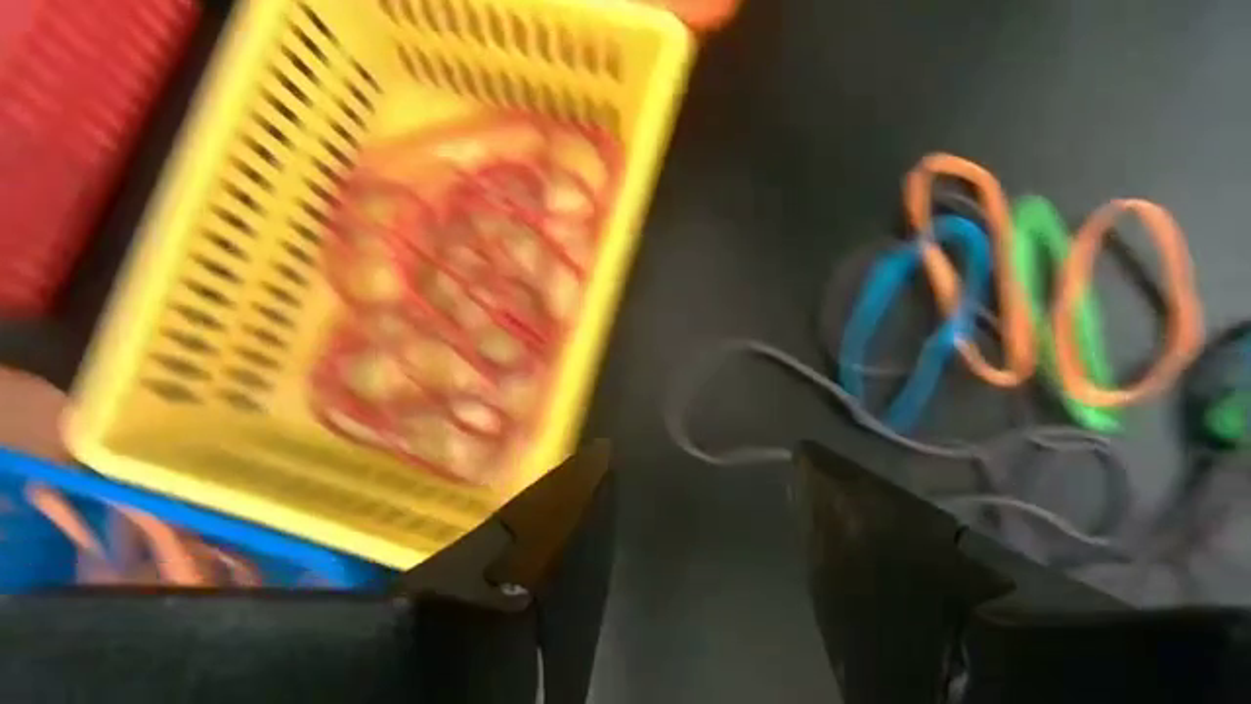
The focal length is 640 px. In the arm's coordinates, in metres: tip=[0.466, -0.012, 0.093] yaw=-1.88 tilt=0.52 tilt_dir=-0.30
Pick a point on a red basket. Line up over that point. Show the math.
Red basket: pixel (88, 49)
Where the gripper would land: (665, 470)
Offset right in the picture ≈ -0.175 m
Offset up in the picture ≈ 0.126 m
Picture right, in the arm's axes = (cos(yaw), sin(yaw)) = (cos(-1.88), sin(-1.88)) = (-0.304, -0.953)
Picture up, in the arm's axes = (-sin(yaw), cos(yaw)) = (0.953, -0.304)
Move = offset right · picture right + offset up · picture up = -0.175 · (-0.304, -0.953) + 0.126 · (0.953, -0.304) = (0.173, 0.128) m
Goal = tip + move = (0.466, -0.012) + (0.173, 0.128) = (0.639, 0.116) m
Distance to move = √(0.173² + 0.128²) = 0.215 m
Lined up already (within 0.02 m)? 0.215 ≥ 0.02, so no
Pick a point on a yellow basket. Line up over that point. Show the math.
Yellow basket: pixel (337, 71)
Where the gripper would land: (665, 470)
Offset right in the picture ≈ -0.102 m
Offset up in the picture ≈ 0.122 m
Picture right, in the arm's axes = (cos(yaw), sin(yaw)) = (cos(-1.88), sin(-1.88)) = (-0.304, -0.953)
Picture up, in the arm's axes = (-sin(yaw), cos(yaw)) = (0.953, -0.304)
Move = offset right · picture right + offset up · picture up = -0.102 · (-0.304, -0.953) + 0.122 · (0.953, -0.304) = (0.147, 0.060) m
Goal = tip + move = (0.466, -0.012) + (0.147, 0.060) = (0.613, 0.048) m
Distance to move = √(0.147² + 0.060²) = 0.159 m
Lined up already (within 0.02 m)? 0.159 ≥ 0.02, so no
